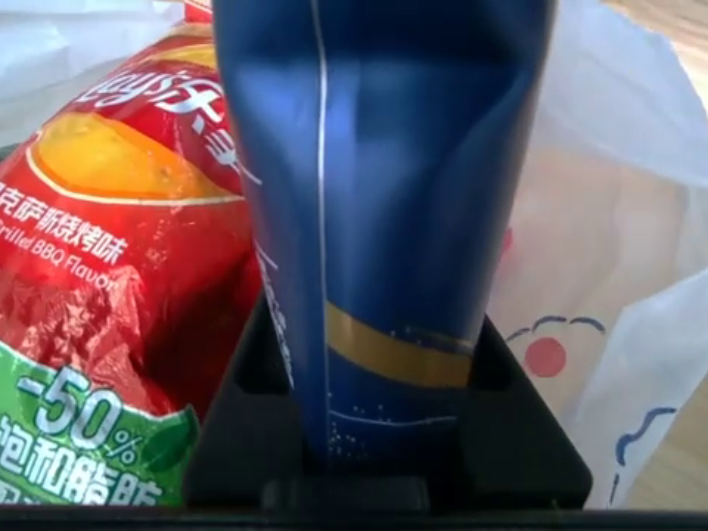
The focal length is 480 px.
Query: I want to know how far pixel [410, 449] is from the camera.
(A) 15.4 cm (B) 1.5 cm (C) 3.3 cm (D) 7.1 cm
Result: (D)
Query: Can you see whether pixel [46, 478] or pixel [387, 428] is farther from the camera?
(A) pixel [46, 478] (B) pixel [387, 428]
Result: (A)
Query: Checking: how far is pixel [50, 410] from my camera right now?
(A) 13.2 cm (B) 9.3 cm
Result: (B)
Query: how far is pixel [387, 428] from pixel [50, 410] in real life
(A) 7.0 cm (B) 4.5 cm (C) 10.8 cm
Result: (A)
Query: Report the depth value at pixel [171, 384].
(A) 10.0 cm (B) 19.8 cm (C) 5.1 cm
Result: (A)
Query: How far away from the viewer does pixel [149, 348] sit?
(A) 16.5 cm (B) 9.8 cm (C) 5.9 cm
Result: (B)
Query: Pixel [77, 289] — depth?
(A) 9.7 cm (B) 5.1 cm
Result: (A)
